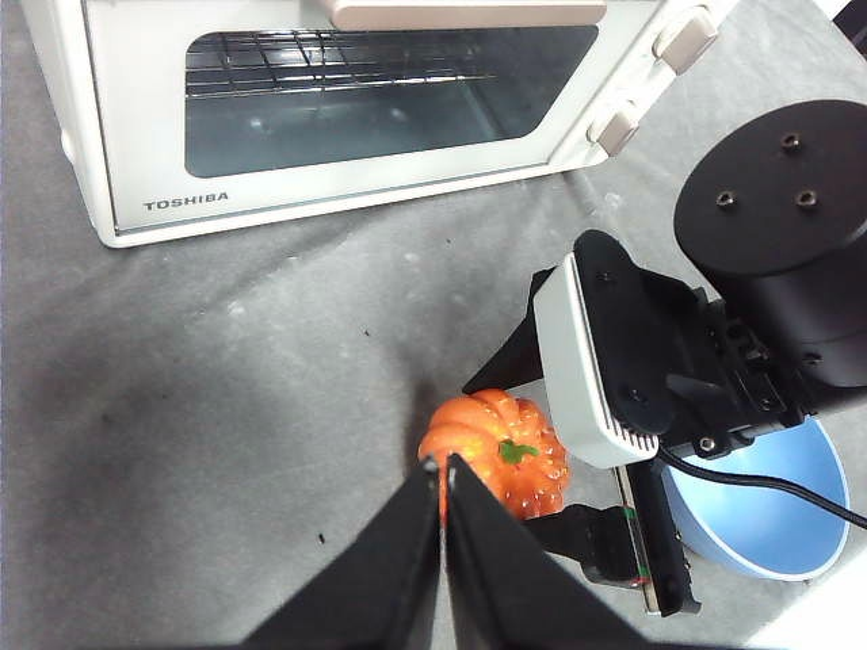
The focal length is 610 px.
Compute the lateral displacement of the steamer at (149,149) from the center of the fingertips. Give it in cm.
13.0 centimetres left or so.
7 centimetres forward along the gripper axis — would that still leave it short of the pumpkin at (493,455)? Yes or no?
yes
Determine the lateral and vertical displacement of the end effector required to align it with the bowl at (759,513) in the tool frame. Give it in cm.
To center the bowl at (759,513) on the tool axis, the gripper moves 20.6 centimetres right and 18.7 centimetres down.
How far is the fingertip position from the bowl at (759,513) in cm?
Close to 36.3 centimetres.
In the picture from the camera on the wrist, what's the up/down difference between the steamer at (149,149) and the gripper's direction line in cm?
4.8 centimetres up in the tool frame.
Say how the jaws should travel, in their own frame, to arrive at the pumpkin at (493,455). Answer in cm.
Shift 2.3 centimetres right, 9.3 centimetres down and 15.3 centimetres forward.
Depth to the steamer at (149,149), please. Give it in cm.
Approximately 27.2 centimetres.
